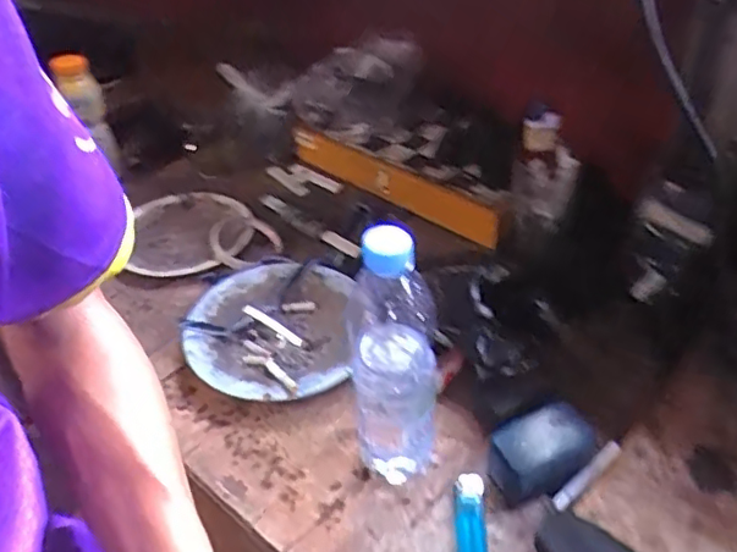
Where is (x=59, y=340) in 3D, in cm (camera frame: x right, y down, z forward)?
(-18.2, 3.8, 40.3)

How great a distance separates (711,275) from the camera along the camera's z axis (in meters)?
0.686

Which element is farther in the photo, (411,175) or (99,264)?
(411,175)

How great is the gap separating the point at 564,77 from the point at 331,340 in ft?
1.108

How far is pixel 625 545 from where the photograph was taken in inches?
20.14

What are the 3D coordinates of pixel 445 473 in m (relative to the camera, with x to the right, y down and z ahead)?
(0.066, 0.168, 0.586)

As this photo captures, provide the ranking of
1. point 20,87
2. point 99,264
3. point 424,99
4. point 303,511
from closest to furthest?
1. point 20,87
2. point 99,264
3. point 303,511
4. point 424,99

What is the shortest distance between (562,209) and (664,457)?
30.1cm

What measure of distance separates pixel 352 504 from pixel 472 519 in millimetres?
98

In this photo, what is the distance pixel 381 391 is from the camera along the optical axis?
531 mm

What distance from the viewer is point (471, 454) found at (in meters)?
0.586

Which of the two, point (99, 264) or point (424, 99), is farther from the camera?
point (424, 99)

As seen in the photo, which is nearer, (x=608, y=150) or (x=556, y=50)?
(x=556, y=50)

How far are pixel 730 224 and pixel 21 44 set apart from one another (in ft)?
2.011

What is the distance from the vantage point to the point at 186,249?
0.834 meters

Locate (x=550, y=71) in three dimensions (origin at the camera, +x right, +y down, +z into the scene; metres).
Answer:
(0.175, -0.197, 0.660)

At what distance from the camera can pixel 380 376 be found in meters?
0.527

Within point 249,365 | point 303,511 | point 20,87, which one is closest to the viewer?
point 20,87

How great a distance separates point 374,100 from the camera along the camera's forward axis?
91.4 cm

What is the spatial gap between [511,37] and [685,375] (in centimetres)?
37.2

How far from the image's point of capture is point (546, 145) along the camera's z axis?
74.7 centimetres

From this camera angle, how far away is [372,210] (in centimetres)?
87.2

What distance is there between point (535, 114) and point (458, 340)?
264mm
